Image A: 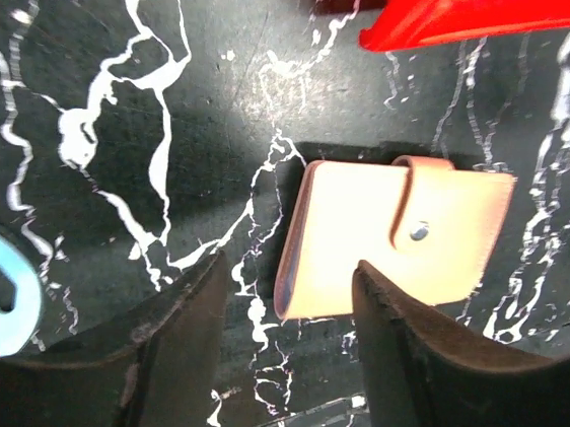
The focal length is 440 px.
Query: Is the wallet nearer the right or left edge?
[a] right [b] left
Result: [a]
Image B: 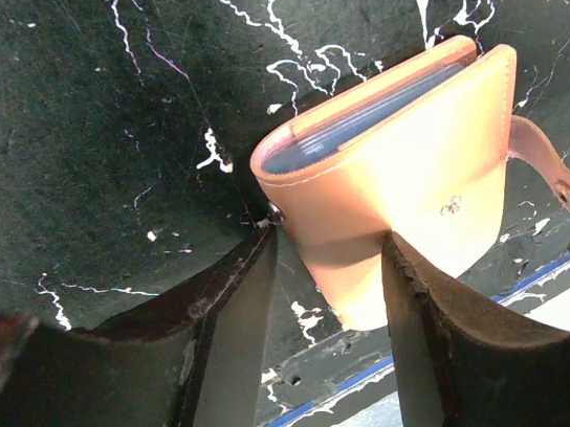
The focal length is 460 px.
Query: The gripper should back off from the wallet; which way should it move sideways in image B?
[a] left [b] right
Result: [a]
